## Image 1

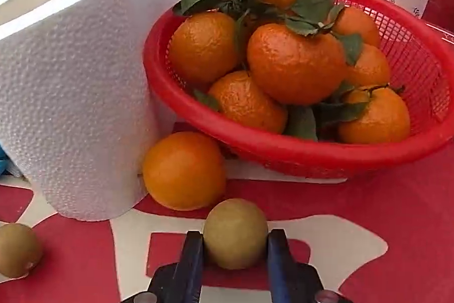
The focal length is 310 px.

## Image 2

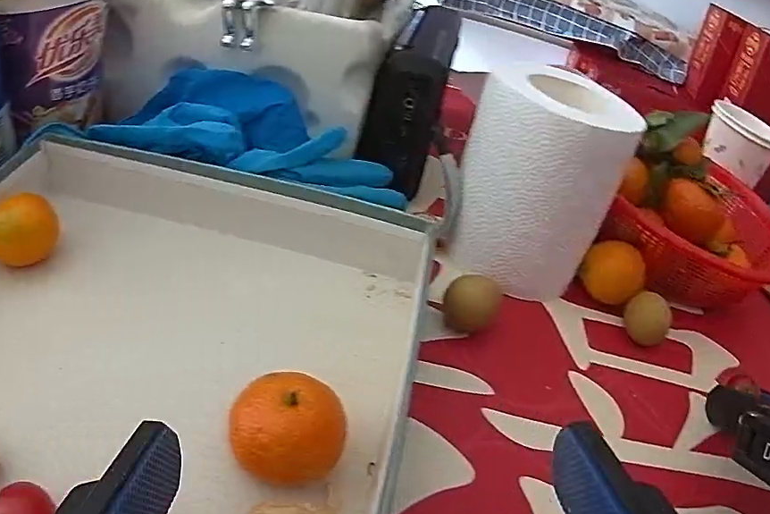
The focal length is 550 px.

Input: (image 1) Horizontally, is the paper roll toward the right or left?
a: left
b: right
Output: a
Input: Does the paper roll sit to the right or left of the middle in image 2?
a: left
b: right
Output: b
